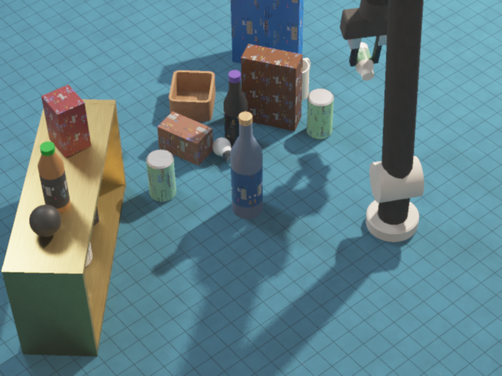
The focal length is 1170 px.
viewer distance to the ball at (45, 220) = 2.4 m
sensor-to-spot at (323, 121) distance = 3.0 m
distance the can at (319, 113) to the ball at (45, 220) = 0.9 m
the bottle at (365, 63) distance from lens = 2.8 m
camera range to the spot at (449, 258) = 2.7 m
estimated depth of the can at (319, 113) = 3.0 m
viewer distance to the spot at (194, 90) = 3.2 m
